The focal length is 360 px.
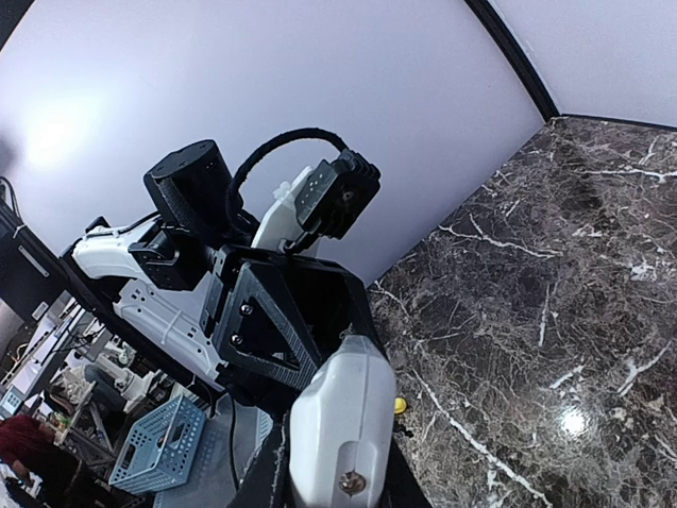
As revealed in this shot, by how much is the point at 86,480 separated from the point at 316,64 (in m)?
2.91

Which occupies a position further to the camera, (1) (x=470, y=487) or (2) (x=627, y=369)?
(2) (x=627, y=369)

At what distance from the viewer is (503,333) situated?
1.296 feet

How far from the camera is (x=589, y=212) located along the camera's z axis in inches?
16.09

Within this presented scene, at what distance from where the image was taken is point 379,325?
0.58 m

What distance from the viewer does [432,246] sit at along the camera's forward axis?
0.64 metres

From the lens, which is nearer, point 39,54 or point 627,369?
point 627,369

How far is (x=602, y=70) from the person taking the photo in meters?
0.45

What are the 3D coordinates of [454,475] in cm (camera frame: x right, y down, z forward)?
(3.1, 5.9, 8.2)

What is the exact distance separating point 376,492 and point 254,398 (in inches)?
20.11

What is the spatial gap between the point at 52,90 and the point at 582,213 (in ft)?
3.06

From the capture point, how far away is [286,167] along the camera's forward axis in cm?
64.3

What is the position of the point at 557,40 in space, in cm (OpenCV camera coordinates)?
(39.2, -37.8, 49.1)

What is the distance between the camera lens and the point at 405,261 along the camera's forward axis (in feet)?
2.19

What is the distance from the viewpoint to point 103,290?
1.515 ft

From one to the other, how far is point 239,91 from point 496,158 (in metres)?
0.53

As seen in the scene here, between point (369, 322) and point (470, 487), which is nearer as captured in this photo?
point (470, 487)
